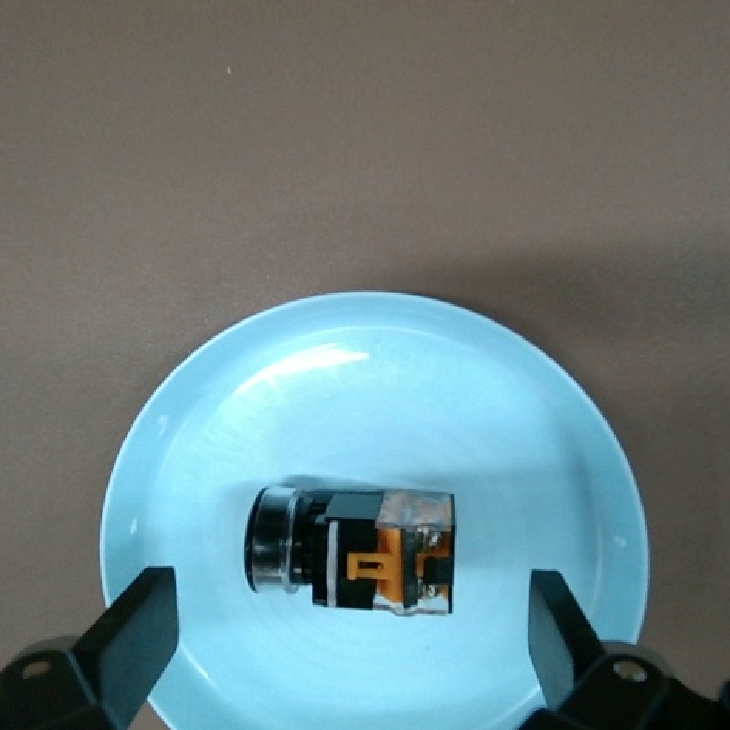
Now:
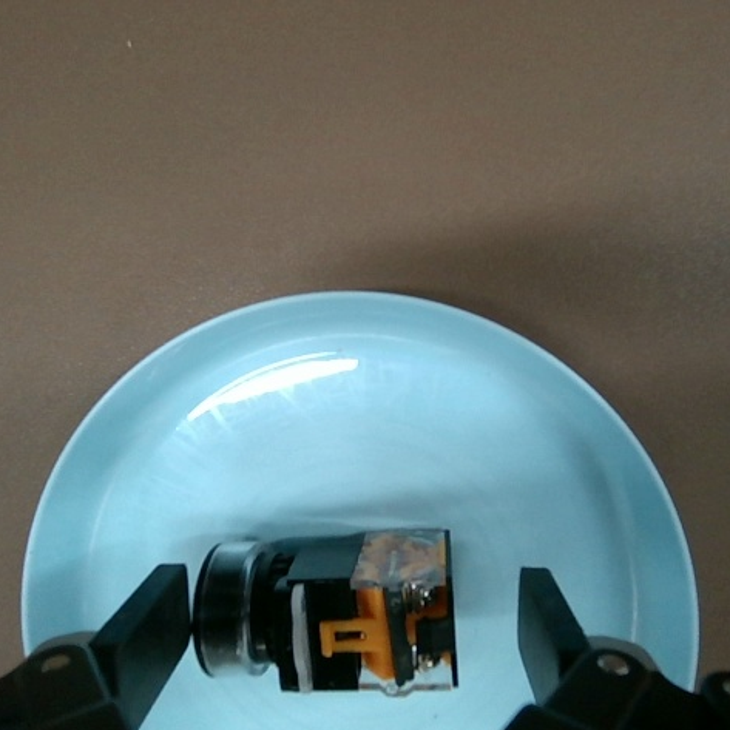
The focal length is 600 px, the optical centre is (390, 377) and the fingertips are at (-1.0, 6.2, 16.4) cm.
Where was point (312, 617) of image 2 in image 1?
[342, 548]
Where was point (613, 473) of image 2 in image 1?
[592, 461]
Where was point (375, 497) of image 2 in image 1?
[397, 462]
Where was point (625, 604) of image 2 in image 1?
[591, 569]
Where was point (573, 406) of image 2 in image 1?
[565, 403]
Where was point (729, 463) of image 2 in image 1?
[687, 463]
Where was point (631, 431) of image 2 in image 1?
[612, 429]
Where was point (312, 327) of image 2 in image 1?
[357, 319]
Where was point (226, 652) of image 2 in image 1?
[270, 573]
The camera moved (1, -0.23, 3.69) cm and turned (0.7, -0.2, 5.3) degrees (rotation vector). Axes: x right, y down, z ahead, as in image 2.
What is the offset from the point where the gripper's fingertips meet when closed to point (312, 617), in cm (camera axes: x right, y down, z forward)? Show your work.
In image 1: (342, 548)
Lens distortion: small
Corrected for the turn = (342, 548) rotated by (-0.7, 0.2, -5.3) degrees = (360, 560)
Disparity in y = 560 − 617 = -57 px
Pixels from centre = 560 − 377 = 183 px
Depth = (focal length × move down − pixels from centre × move ahead) / disparity = (600 × (-0.23) − 183 × 3.69) / (-57) = (-138 − 675.27) / (-57) = -813.27 / (-57) = 14.3 cm
Right of the camera = (x − centre x) × depth / focal length = (312 − 390) × 14.3 / 600 = -1.9 cm
Down from the camera = (y − centre y) × depth / focal length = (617 − 377) × 14.3 / 600 = 5.7 cm
Offset = (right, down, depth) − fingertips = (-1.9, 5.7, 14.3) − (-1.0, 6.2, 16.4) = (-0.9, -0.5, -2.1) cm
Between the fingers? yes
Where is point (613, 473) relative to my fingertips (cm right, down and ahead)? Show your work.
In image 1: (592, 461)
Lens distortion: small
Corrected for the turn = (592, 461) rotated by (-0.7, 0.2, -5.3) degrees = (602, 449)
Disparity in y = 449 − 473 = -24 px
Pixels from centre = 449 − 377 = 72 px
Depth = (focal length × move down − pixels from centre × move ahead) / disparity = (600 × (-0.23) − 72 × 3.69) / (-24) = (-138 − 265.68) / (-24) = -403.68 / (-24) = 16.8 cm
Right of the camera = (x − centre x) × depth / focal length = (613 − 390) × 16.8 / 600 = 6.2 cm
Down from the camera = (y − centre y) × depth / focal length = (473 − 377) × 16.8 / 600 = 2.7 cm
Offset = (right, down, depth) − fingertips = (6.2, 2.7, 16.8) − (-1.0, 6.2, 16.4) = (7.2, -3.5, 0.4) cm
Between the fingers? no
